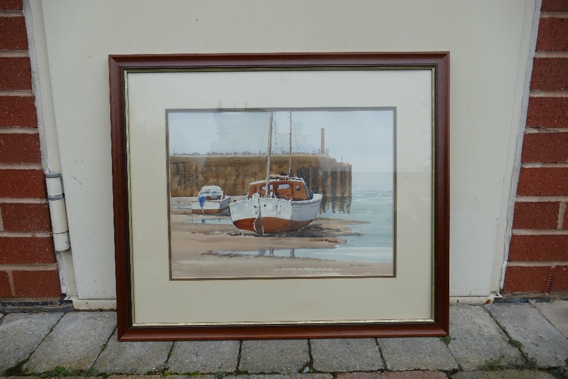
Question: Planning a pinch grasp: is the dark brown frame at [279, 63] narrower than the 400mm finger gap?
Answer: nope

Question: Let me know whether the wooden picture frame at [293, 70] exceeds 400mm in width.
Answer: yep

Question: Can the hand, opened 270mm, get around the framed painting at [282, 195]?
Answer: nope

